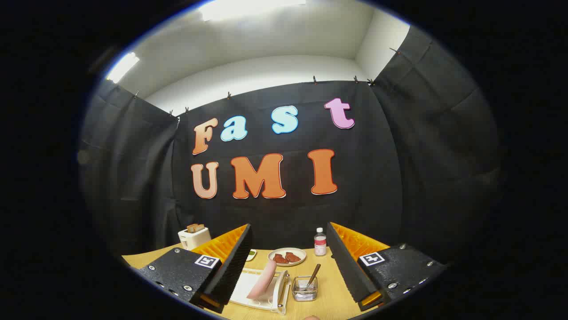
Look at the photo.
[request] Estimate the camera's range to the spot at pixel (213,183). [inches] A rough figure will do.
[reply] 36 inches
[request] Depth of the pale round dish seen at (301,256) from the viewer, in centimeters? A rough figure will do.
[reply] 57 centimeters
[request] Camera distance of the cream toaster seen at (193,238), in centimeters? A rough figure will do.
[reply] 54 centimeters
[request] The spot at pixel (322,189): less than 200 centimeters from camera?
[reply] yep
